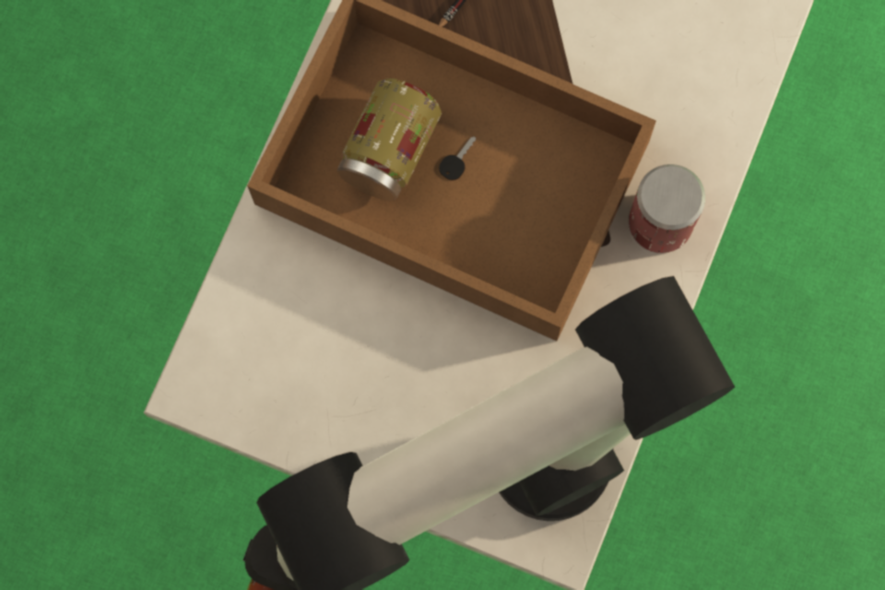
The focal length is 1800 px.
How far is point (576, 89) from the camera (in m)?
2.016
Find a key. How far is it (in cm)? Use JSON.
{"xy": [454, 163], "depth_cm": 206.9}
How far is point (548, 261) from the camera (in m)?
2.045
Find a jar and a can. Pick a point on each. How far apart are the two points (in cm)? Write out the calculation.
Jar: pixel (389, 138), depth ≈ 199.6 cm
Can: pixel (666, 208), depth ≈ 194.7 cm
Difference in the image plane ≈ 31.1 cm
Depth difference = 199.6 − 194.7 = 4.9 cm
Straight-line distance = √(difference in the image plane² + depth difference²) = √(31.1² + 4.9²) = 31.5 cm
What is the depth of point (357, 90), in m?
2.093
